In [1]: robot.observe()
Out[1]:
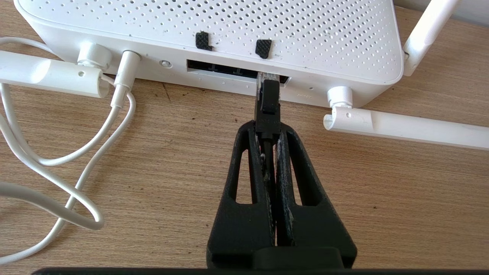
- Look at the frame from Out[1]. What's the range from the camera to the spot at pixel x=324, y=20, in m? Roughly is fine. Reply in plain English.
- It's about 0.14 metres away.
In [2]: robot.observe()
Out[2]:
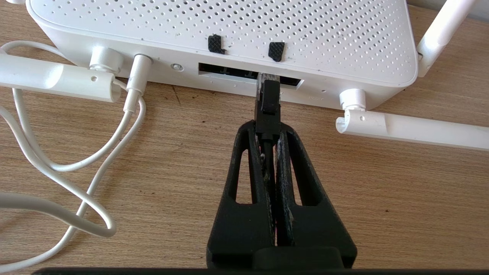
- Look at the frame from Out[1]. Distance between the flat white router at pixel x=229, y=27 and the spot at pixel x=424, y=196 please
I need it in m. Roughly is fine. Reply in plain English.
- Close to 0.17 metres.
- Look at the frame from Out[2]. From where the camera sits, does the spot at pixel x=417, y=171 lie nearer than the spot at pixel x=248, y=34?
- No.
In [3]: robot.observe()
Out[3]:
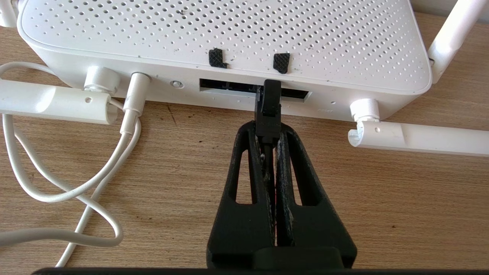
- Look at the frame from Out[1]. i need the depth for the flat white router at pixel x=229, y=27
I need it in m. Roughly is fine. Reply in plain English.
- I'd estimate 0.13 metres.
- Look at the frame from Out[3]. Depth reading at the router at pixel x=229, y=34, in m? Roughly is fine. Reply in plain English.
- Depth: 0.12 metres.
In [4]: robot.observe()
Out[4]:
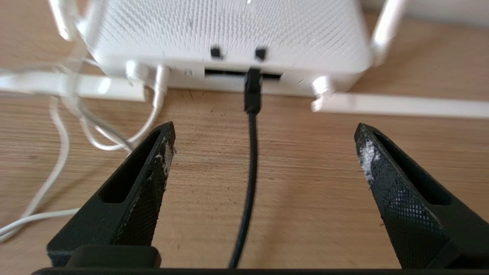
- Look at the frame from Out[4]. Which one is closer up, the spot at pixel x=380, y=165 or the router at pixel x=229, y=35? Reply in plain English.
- The spot at pixel x=380, y=165 is the nearer one.
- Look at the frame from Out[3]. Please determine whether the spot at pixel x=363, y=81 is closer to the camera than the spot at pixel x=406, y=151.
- Yes.
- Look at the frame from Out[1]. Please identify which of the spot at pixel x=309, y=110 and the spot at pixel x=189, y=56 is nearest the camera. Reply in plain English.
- Pretty sure it's the spot at pixel x=189, y=56.
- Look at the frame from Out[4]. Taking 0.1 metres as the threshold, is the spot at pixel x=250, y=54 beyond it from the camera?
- Yes.
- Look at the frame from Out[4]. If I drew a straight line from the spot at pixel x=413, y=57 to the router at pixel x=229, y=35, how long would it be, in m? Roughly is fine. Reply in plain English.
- I get 0.20 metres.
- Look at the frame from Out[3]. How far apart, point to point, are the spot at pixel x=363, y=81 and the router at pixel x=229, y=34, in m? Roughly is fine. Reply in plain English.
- Just about 0.07 metres.
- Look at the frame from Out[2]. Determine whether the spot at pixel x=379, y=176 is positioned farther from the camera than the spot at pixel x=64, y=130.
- Yes.
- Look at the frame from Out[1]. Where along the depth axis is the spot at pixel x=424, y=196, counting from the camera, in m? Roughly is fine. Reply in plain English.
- I'd say 0.17 metres.
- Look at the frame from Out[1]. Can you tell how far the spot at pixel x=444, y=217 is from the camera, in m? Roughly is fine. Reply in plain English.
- 0.16 metres from the camera.
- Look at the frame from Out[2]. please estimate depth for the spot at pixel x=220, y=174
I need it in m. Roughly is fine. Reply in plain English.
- The depth is 0.14 metres.
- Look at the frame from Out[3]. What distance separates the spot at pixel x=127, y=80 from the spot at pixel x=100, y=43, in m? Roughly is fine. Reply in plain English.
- About 0.02 metres apart.
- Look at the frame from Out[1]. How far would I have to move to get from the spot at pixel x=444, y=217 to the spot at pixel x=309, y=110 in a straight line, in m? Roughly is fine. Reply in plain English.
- 0.11 metres
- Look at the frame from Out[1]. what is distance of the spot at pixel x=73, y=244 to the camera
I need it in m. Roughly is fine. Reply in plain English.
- Estimated at 0.12 metres.
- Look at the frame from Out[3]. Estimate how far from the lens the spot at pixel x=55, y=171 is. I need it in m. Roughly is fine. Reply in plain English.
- About 0.13 metres.
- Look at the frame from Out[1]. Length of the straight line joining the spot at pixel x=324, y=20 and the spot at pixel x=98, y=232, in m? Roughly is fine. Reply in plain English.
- Around 0.17 metres, point to point.
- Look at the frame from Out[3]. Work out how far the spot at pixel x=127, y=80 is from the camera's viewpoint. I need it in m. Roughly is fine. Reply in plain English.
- Approximately 0.13 metres.
